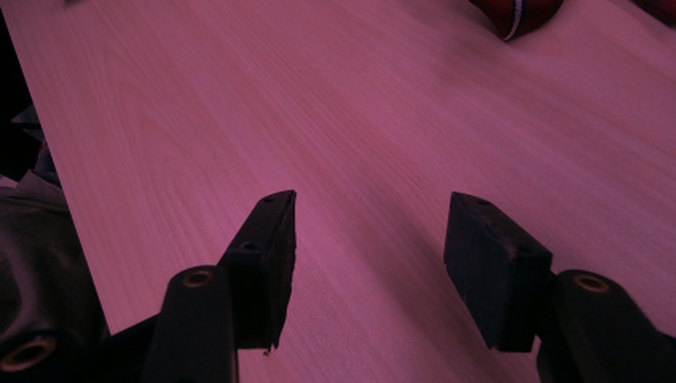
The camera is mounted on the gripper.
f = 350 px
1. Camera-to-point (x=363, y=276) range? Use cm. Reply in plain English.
About 13.9 cm.
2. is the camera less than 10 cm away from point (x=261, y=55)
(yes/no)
no
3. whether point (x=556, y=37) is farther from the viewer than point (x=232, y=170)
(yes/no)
no
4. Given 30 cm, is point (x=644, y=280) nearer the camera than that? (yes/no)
yes
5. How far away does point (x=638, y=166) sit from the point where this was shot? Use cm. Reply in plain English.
It's about 11.9 cm away.
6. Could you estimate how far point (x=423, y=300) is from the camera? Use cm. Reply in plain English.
12.9 cm.
